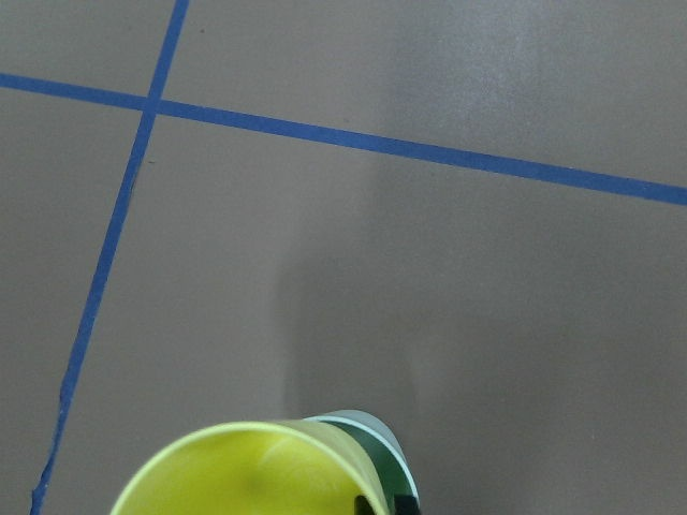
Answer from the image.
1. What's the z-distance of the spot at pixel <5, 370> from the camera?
32.2 centimeters.
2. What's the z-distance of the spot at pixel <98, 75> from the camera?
34.2 centimeters.
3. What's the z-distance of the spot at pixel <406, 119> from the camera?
30.5 centimeters.
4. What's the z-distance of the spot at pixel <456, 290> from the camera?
28.7 centimeters.
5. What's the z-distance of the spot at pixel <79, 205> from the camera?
33.0 centimeters.
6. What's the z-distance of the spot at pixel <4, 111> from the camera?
34.9 centimeters.
